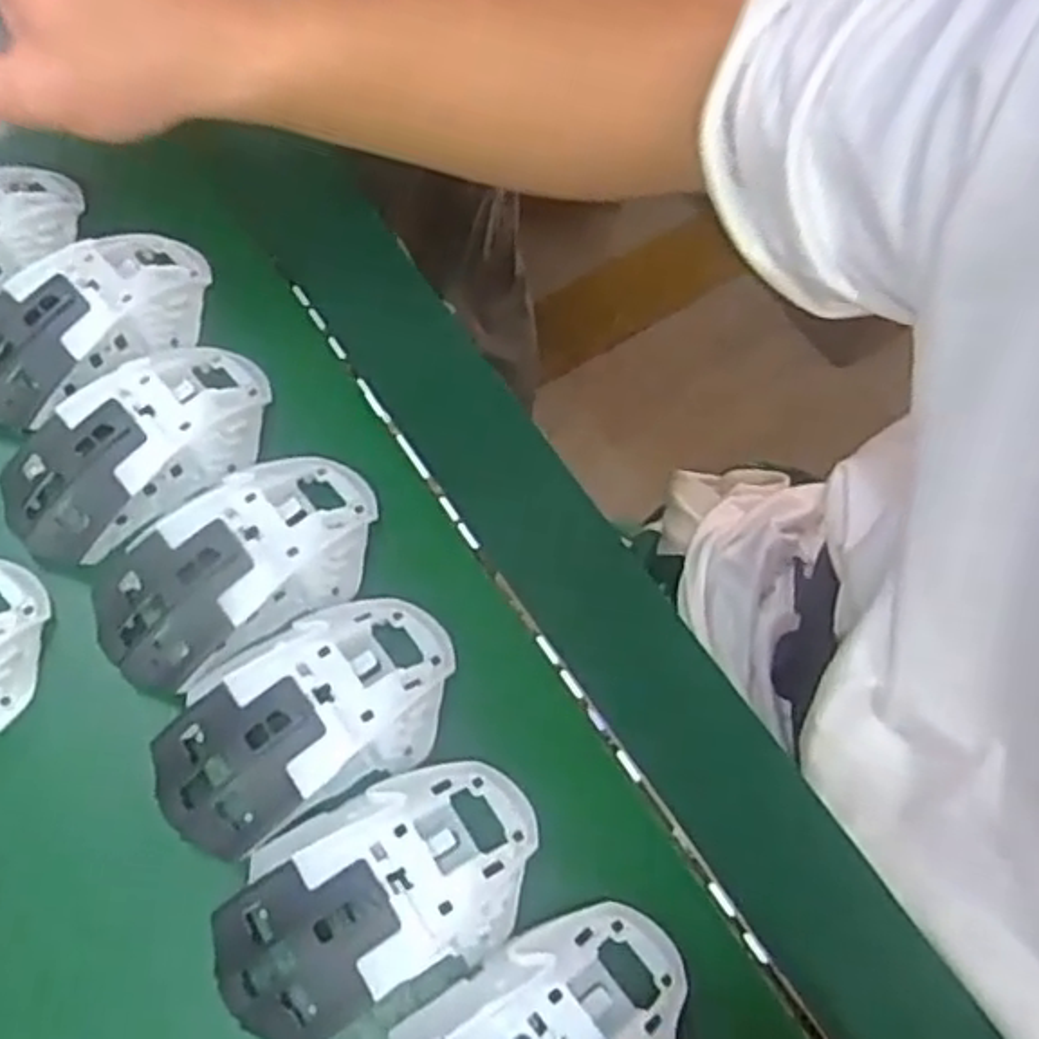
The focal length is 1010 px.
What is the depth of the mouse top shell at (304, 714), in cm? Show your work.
Edges: (157, 800), (452, 644)
Physical span ≈ 12.2 cm
Apparent span = sqrt((452 - 157)^2 + (800 - 644)^2) = 334 px
Depth = focal length * physical span / apparent span = 1010 * 12.2 / 334 = 36.9 cm
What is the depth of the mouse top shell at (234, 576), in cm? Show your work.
Edges: (99, 642), (373, 492)
Physical span ≈ 12.2 cm
Apparent span = sqrt((373 - 99)^2 + (642 - 492)^2) = 312 px
Depth = focal length * physical span / apparent span = 1010 * 12.2 / 312 = 39.5 cm
